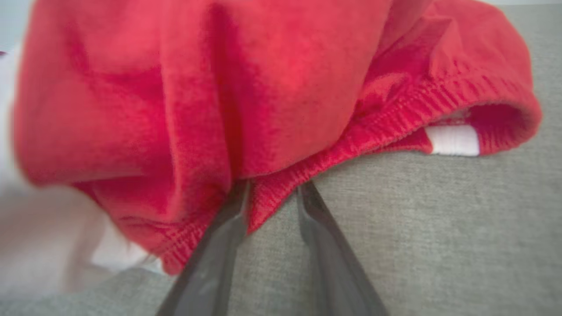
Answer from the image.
Estimate how far from the lens the spot at (425, 299) is. Give it in cm. Answer: 6.5 cm
Straight-line distance, the spot at (521, 293) to the spot at (425, 299) (cm)? Answer: 2.9 cm
Report the depth value at the spot at (375, 239). Give it in cm. Answer: 7.4 cm
How far from the camera would you say the spot at (521, 293) is (cm)? Answer: 6.1 cm
